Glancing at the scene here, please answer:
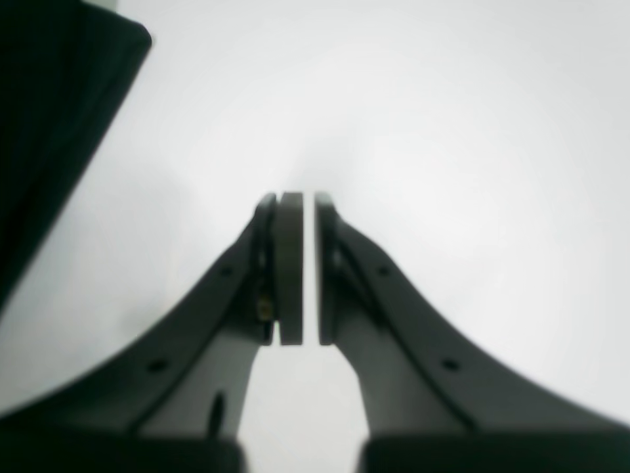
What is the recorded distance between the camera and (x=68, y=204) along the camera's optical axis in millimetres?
232

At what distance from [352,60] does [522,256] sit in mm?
212

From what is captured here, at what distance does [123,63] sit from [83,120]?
51 millimetres

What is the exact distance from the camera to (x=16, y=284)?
0.214m

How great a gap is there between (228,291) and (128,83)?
0.245 meters

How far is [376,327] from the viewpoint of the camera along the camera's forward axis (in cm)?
7.4

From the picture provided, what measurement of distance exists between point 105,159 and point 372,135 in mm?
198

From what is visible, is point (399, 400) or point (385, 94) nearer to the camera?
point (399, 400)

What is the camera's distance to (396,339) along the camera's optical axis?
0.064m

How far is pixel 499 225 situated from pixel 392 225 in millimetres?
89

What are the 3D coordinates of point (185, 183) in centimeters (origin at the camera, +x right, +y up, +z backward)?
(-9.1, 3.7, -25.1)

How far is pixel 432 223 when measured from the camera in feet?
0.913

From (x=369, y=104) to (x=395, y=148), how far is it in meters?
0.044

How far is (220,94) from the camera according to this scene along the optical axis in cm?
27.5

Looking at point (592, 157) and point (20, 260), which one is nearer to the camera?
point (20, 260)

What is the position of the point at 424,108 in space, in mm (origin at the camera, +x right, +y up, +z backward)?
(92, 108, -306)

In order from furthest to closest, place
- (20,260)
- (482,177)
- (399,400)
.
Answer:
1. (482,177)
2. (20,260)
3. (399,400)

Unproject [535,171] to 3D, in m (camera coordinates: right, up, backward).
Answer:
(0.186, 0.055, -0.308)

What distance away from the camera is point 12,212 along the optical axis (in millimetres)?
219

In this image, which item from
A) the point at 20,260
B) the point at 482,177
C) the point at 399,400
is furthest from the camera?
the point at 482,177

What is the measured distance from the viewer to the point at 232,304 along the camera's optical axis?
2.91 inches

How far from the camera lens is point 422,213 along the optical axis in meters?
0.279

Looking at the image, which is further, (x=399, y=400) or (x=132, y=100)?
(x=132, y=100)
